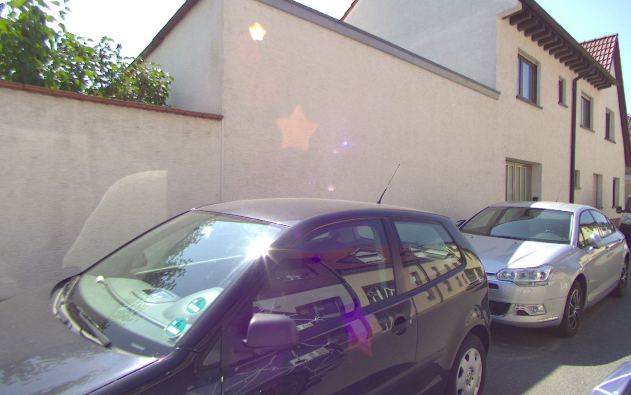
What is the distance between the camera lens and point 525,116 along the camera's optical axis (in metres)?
10.7

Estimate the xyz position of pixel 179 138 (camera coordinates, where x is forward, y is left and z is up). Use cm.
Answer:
(410, 147, 61)

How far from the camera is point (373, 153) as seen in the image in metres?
6.35

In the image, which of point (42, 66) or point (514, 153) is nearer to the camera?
point (42, 66)

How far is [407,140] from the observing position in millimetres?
6955

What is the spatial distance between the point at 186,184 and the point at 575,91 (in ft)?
47.8

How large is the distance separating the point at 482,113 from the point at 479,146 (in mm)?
728

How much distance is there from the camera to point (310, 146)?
5.41 meters

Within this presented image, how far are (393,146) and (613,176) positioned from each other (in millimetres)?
16142

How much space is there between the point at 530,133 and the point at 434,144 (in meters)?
5.12

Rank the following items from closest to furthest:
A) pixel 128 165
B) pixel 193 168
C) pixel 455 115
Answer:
pixel 128 165
pixel 193 168
pixel 455 115

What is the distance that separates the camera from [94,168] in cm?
351

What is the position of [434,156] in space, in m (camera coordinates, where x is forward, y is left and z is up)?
(7.58, -2.29, 0.76)

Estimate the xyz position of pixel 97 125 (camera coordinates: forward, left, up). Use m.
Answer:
(3.54, 2.06, 0.65)

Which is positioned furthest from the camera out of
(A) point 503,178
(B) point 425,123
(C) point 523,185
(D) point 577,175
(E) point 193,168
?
(D) point 577,175

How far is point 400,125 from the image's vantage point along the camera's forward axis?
6.77 metres

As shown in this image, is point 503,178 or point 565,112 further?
point 565,112

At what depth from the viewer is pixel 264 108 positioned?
4.91m

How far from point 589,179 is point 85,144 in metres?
17.0

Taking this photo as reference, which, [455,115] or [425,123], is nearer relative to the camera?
[425,123]

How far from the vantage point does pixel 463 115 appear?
27.3 ft

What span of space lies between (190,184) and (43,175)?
4.50 feet

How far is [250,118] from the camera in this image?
474 cm
